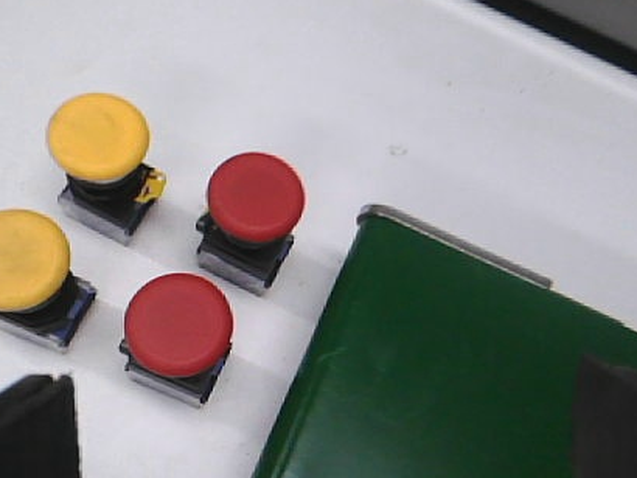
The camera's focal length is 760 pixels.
| camera proximity the surface at (487, 455) vs the surface at (156, 100) | The surface at (487, 455). |
| farther of the surface at (31, 179) and the surface at (75, 157) | The surface at (31, 179). |
| the surface at (28, 312) z distance from camera | 0.294 meters. |
| the surface at (630, 318) z distance from camera | 0.382 meters. |
| depth of the surface at (233, 152) | 0.379 meters. |
